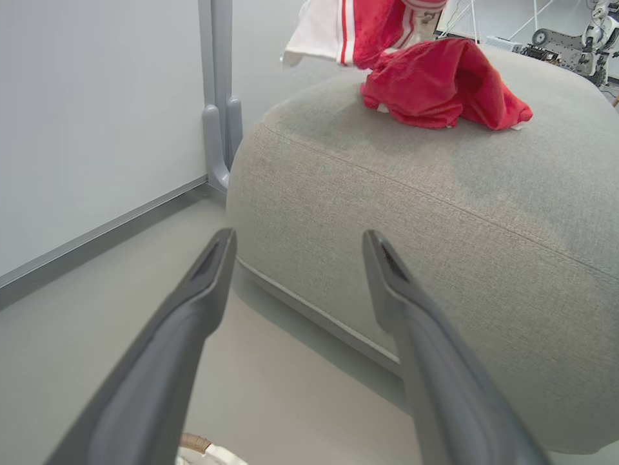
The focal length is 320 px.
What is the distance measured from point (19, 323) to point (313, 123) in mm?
556

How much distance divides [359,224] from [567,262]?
18.9 centimetres

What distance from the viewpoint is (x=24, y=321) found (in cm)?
47.0

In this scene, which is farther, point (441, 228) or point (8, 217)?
point (8, 217)

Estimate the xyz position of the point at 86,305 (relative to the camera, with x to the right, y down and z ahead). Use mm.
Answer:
(-380, 126, 511)

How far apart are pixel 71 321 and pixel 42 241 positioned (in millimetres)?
140

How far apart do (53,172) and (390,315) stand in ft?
1.819

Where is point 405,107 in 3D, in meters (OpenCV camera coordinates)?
(0.108, -0.140, 0.349)

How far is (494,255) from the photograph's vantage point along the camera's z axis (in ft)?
0.989

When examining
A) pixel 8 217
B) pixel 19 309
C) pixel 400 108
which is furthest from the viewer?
pixel 19 309

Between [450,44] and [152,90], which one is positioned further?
[152,90]

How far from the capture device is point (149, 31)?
1.517 ft

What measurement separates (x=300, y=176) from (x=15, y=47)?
38.3cm

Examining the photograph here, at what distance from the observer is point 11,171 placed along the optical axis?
39.2cm

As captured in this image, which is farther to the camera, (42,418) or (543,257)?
(42,418)

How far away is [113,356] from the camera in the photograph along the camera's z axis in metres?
0.459

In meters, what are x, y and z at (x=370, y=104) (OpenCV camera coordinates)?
(0.076, -0.158, 0.384)

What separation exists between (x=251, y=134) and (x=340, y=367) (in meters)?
0.386

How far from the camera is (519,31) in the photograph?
119.58 inches

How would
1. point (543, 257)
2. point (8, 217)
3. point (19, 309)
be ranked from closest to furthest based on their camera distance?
point (543, 257) < point (8, 217) < point (19, 309)

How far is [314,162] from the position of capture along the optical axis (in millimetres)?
361

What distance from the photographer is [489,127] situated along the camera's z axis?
1.236 ft

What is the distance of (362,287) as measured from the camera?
0.377m
